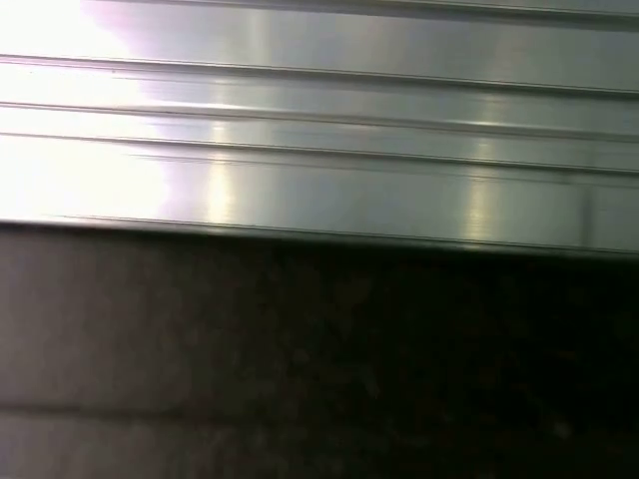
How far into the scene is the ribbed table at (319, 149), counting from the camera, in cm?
approximately 20.4 centimeters
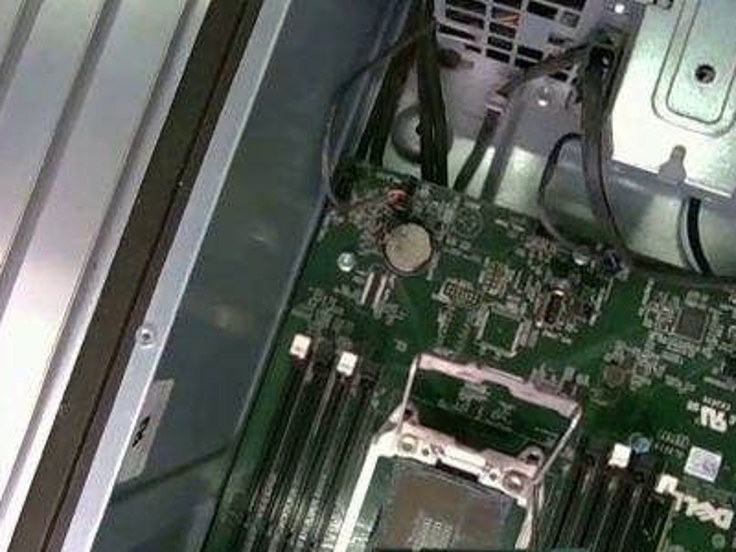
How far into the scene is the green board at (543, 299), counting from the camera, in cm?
approximately 30.8 centimeters
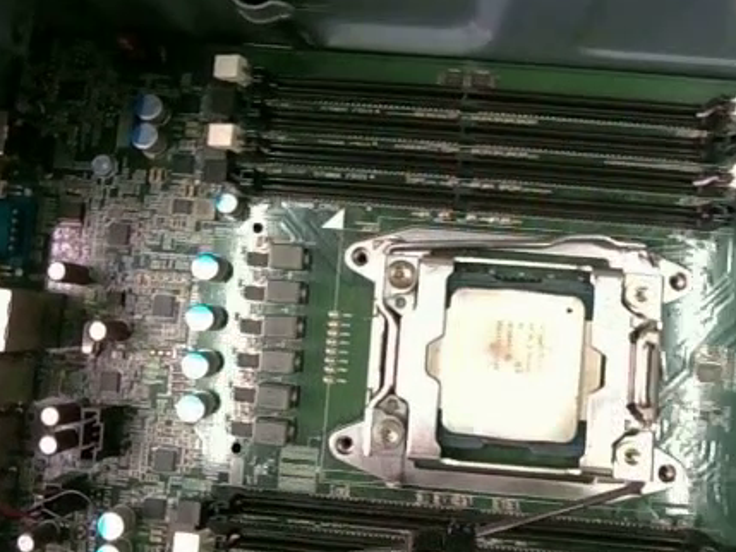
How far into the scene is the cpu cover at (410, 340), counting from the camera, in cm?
approximately 19.7 centimeters
